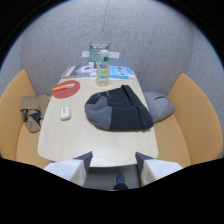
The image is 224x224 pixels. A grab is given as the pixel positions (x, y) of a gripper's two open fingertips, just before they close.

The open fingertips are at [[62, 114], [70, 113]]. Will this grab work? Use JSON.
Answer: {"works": false, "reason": "too_narrow"}

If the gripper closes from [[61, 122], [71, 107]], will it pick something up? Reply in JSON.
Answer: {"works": true}

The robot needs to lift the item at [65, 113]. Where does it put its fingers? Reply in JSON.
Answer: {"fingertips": [[59, 115], [73, 112]]}

